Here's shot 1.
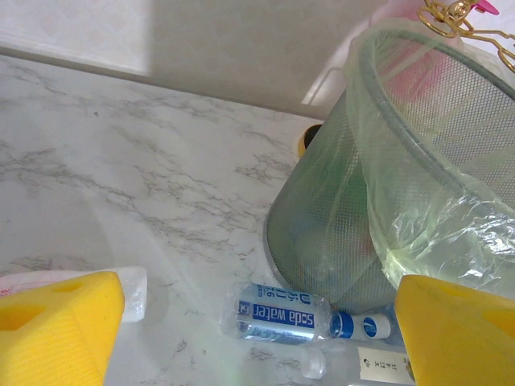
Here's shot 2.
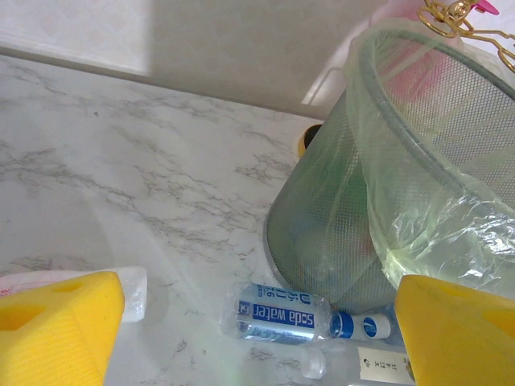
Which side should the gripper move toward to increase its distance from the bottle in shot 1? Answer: Left
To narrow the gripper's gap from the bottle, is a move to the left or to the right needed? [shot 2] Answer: Right
